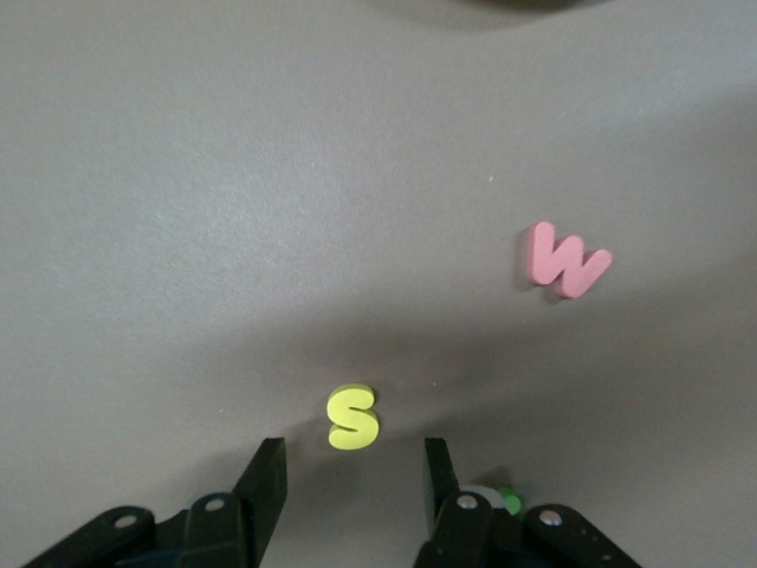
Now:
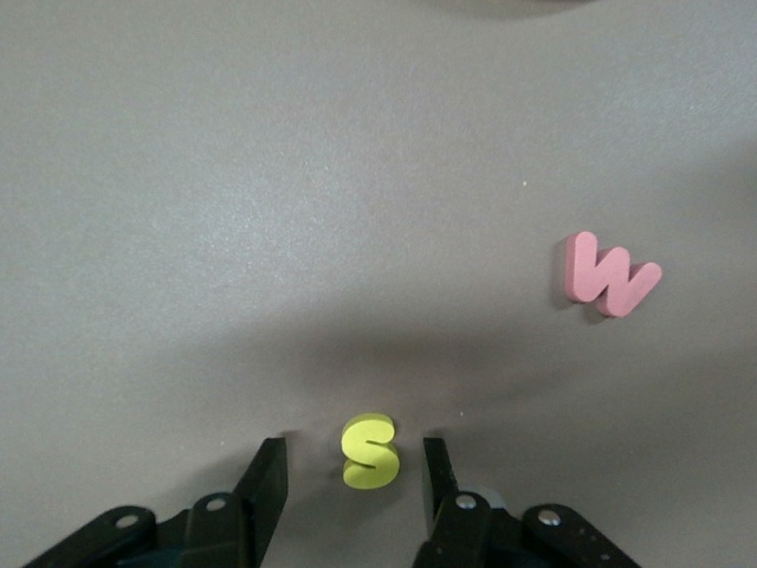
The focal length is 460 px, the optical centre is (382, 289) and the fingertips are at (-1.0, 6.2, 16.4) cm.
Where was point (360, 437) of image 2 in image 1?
[344, 404]
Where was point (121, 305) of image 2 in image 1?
[129, 288]
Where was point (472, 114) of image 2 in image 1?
[444, 116]
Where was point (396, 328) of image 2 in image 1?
[376, 308]
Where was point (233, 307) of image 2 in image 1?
[230, 289]
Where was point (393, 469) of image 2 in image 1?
[373, 431]
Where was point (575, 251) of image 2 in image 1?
[535, 239]
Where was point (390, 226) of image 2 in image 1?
[371, 217]
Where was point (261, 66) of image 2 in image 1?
[254, 72]
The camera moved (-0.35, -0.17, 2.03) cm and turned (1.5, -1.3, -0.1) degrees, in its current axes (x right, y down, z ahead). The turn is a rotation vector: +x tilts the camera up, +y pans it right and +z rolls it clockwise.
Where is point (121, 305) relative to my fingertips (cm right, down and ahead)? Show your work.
Same point in image 1: (129, 288)
Lens distortion: small
With the camera's turn undone = (129, 288) rotated by (-1.5, 1.3, 0.1) degrees = (142, 300)
Disparity in x = 142 - 121 = 21 px
Pixels from centre = 142 - 382 = -240 px
Depth = (focal length × move right - pixels from centre × move ahead) / disparity = (460 × (-0.35) - (-240) × 2.03) / 21 = (-161 - (-487.2)) / 21 = 326.2 / 21 = 15.5 cm
Right of the camera = (x - centre x) × depth / focal length = (121 - 382) × 15.5 / 460 = -8.8 cm
Down from the camera = (y - centre y) × depth / focal length = (305 - 289) × 15.5 / 460 = 0.5 cm
From the fingertips = (right, down, depth) - fingertips = (-8.8, 0.5, 15.5) - (-1.0, 6.2, 16.4) = (-7.8, -5.7, -0.9) cm
If I closed now, would that point be between the fingertips? no
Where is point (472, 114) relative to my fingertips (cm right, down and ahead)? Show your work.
Same point in image 1: (444, 116)
Lens distortion: small
With the camera's turn undone = (444, 116) rotated by (-1.5, 1.3, 0.1) degrees = (454, 129)
Disparity in x = 454 - 472 = -18 px
Pixels from centre = 454 - 382 = 72 px
Depth = (focal length × move right - pixels from centre × move ahead) / disparity = (460 × (-0.35) - 72 × 2.03) / (-18) = (-161 - 146.16) / (-18) = -307.16 / (-18) = 17.1 cm
Right of the camera = (x - centre x) × depth / focal length = (472 - 382) × 17.1 / 460 = 3.3 cm
Down from the camera = (y - centre y) × depth / focal length = (114 - 289) × 17.1 / 460 = -6.5 cm
From the fingertips = (right, down, depth) - fingertips = (3.3, -6.5, 17.1) - (-1.0, 6.2, 16.4) = (4.3, -12.7, 0.7) cm
If I closed now, would that point be between the fingertips? no
